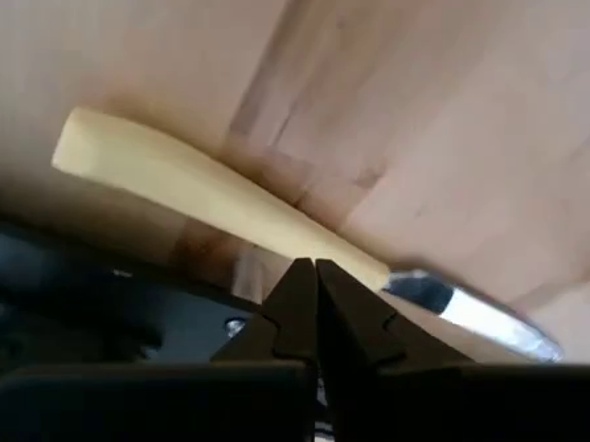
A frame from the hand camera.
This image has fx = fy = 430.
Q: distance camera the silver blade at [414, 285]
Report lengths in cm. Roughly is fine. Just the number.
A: 15
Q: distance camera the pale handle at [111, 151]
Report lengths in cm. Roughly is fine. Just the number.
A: 11
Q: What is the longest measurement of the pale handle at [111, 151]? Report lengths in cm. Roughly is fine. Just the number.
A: 9
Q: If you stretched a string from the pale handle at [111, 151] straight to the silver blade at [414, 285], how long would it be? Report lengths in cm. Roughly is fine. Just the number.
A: 11
